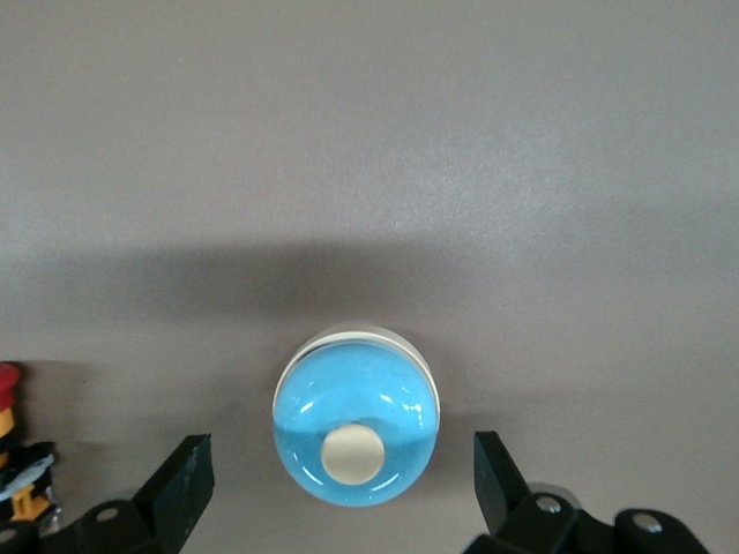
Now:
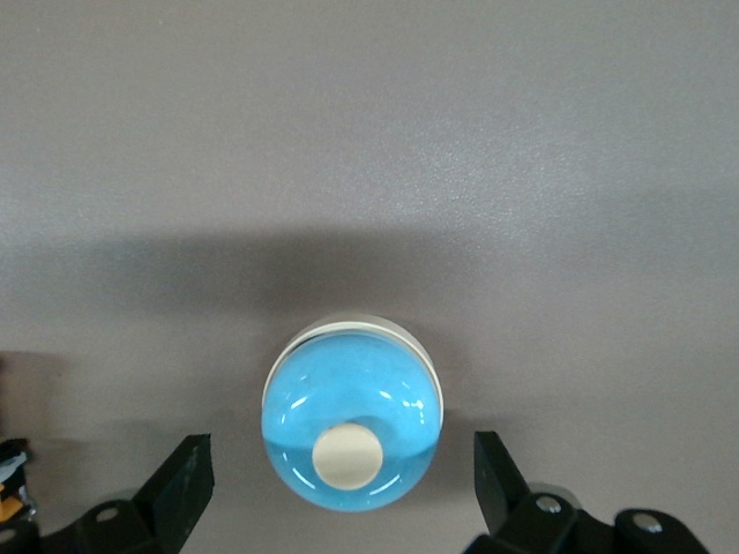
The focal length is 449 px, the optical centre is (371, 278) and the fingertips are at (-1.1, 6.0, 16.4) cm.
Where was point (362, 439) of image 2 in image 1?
[366, 439]
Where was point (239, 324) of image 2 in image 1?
[251, 334]
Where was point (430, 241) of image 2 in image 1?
[426, 257]
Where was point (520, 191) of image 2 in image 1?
[509, 210]
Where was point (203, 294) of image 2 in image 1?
[218, 307]
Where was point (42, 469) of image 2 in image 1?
[67, 470]
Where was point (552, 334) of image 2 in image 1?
[540, 342]
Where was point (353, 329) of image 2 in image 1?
[357, 338]
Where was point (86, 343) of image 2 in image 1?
[109, 352]
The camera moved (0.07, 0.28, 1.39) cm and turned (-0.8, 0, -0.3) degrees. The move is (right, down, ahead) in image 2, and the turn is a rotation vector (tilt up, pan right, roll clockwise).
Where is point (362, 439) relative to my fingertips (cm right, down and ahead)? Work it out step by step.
In image 1: (366, 439)
Lens distortion: small
With the camera's turn undone = (366, 439) rotated by (0.8, 0, 0.3) degrees = (365, 432)
Parallax in y = 432 − 439 = -7 px, too small to triangulate
Estimated depth ≈ 12.6 cm
Right of the camera = (x − centre x) × depth / focal length = (362 − 371) × 12.6 / 449 = -0.3 cm
Down from the camera = (y − centre y) × depth / focal length = (439 − 278) × 12.6 / 449 = 4.5 cm
From the fingertips = (right, down, depth) − fingertips = (-0.3, 4.5, 12.6) − (-1.1, 6.0, 16.4) = (0.8, -1.5, -3.8) cm
If I closed now, would that point be between the fingertips? no
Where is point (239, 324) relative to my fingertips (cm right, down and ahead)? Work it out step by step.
In image 1: (251, 334)
Lens distortion: small
With the camera's turn undone = (251, 334) rotated by (0.8, 0, 0.3) degrees = (251, 327)
Parallax in x = 251 − 239 = 12 px
Pixels from centre = 251 − 371 = -120 px
Depth = (focal length × move right − pixels from centre × move ahead) / parallax = (449 × 0.07 − (-120) × 1.39) / 12 = (31.43 − (-166.8)) / 12 = 198.23 / 12 = 16.5 cm
Right of the camera = (x − centre x) × depth / focal length = (239 − 371) × 16.5 / 449 = -4.9 cm
Down from the camera = (y − centre y) × depth / focal length = (324 − 278) × 16.5 / 449 = 1.7 cm
From the fingertips = (right, down, depth) − fingertips = (-4.9, 1.7, 16.5) − (-1.1, 6.0, 16.4) = (-3.8, -4.3, 0.1) cm
If I closed now, would that point be between the fingertips? no
